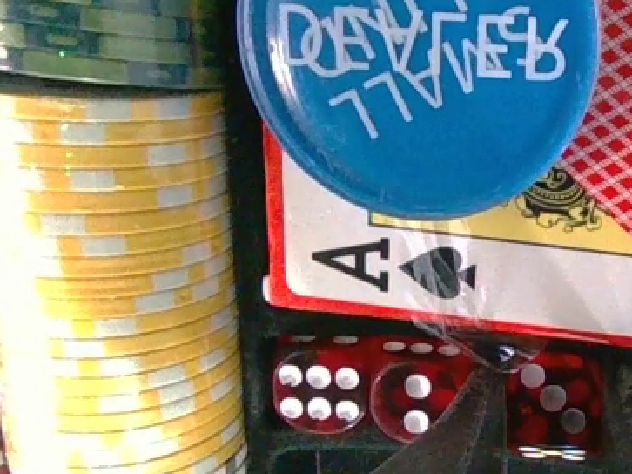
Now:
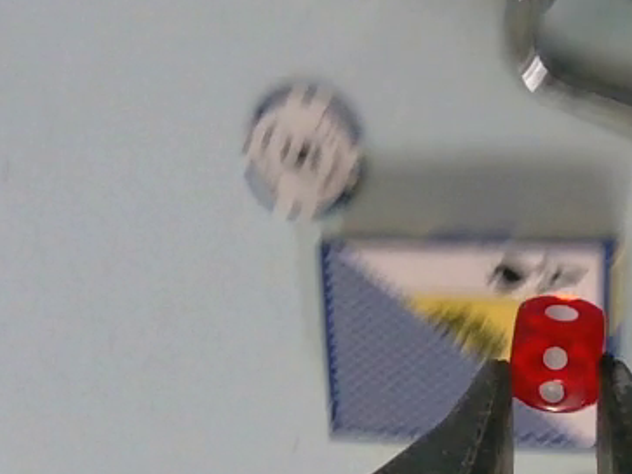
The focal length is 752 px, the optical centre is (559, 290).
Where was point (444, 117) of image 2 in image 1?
out of view
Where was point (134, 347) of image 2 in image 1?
out of view
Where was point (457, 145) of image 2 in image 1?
out of view
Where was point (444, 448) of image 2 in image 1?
on the gripper
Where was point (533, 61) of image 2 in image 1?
out of view
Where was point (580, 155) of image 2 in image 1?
out of view
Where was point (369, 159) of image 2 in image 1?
out of view
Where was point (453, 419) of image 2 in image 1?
on the gripper
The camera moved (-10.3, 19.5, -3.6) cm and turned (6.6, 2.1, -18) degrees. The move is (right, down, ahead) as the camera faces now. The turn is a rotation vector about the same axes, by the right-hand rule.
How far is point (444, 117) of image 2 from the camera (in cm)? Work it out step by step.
Same point in image 1: out of view, so can't triangulate
Estimated depth ≈ 23.5 cm
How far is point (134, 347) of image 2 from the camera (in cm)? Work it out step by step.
Same point in image 1: out of view, so can't triangulate
Estimated depth ≈ 26.7 cm
